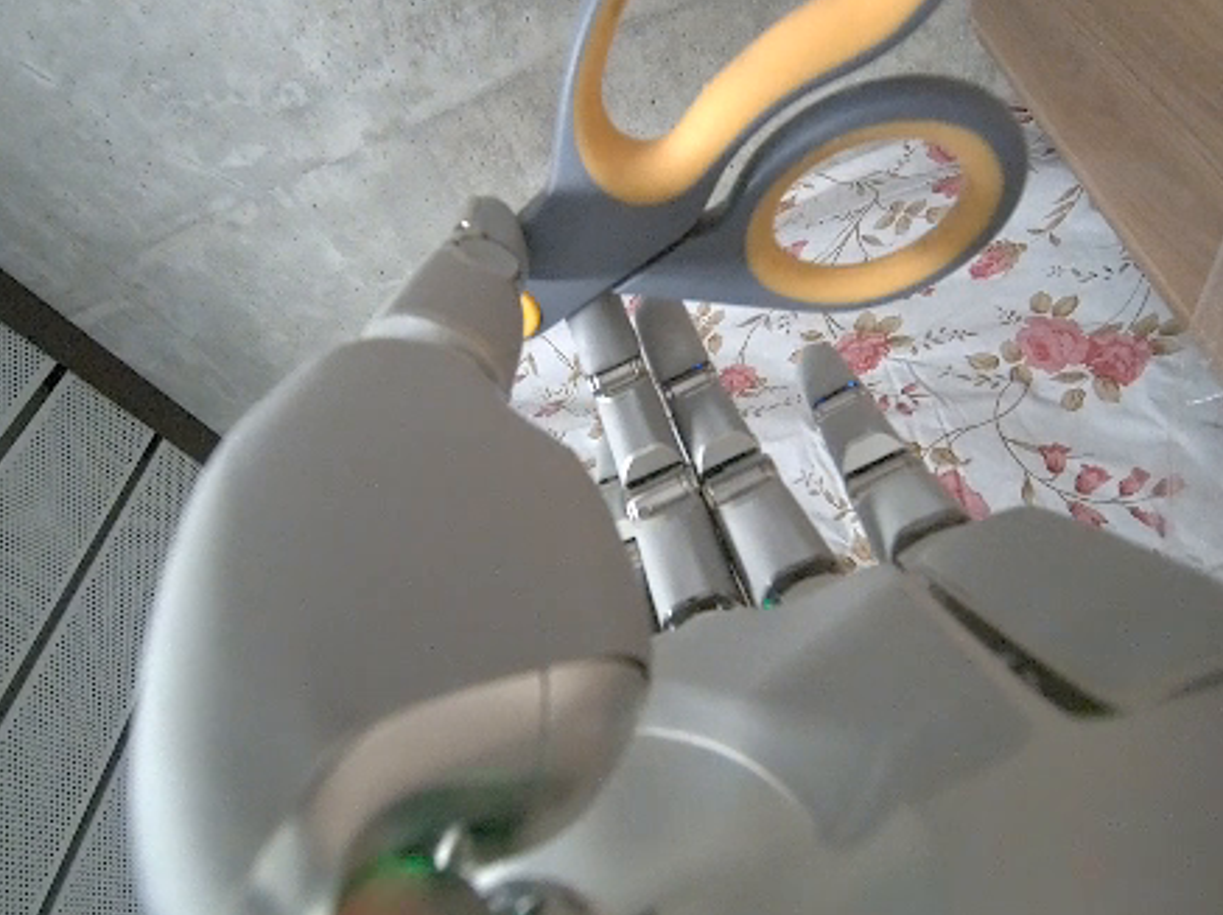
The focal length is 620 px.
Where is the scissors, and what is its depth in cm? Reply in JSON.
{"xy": [628, 233], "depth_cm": 13.1}
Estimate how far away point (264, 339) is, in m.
1.227
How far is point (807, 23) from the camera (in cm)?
10.2
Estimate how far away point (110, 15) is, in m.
0.820
